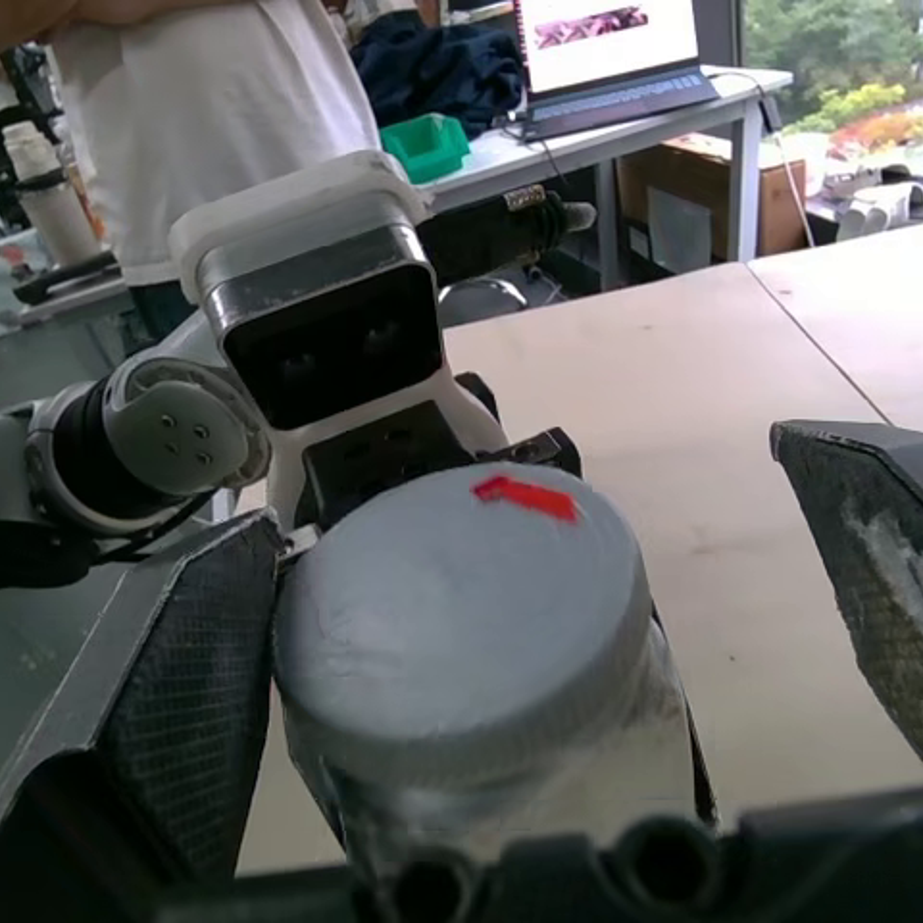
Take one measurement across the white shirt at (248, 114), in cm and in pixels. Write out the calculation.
Actual size ≈ 38.3 cm
Endpoints: (81, 166), (359, 80)
Size in the image = sqrt((359 - 81)^2 + (166 - 80)^2) = 291 px
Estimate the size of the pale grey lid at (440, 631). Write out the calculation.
Actual size ≈ 4.5 cm
Endpoints: (276, 668), (646, 586)
Size in the image = sqrt((646 - 276)^2 + (668 - 586)^2) = 379 px
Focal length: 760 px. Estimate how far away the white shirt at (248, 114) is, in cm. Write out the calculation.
Depth = focal length * actual size / size in the image = 760 * 38.3 / 291 = 100.0 cm
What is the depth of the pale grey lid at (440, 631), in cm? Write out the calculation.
Depth = focal length * actual size / size in the image = 760 * 4.5 / 379 = 9.0 cm
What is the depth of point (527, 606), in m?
0.09
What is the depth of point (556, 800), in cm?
8.2
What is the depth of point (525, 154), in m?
1.23
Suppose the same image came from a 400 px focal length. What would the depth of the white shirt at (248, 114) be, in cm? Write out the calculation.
Depth = focal length * actual size / size in the image = 400 * 38.3 / 291 = 52.6 cm
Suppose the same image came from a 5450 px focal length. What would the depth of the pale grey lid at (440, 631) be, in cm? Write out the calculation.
Depth = focal length * actual size / size in the image = 5450 * 4.5 / 379 = 64.7 cm
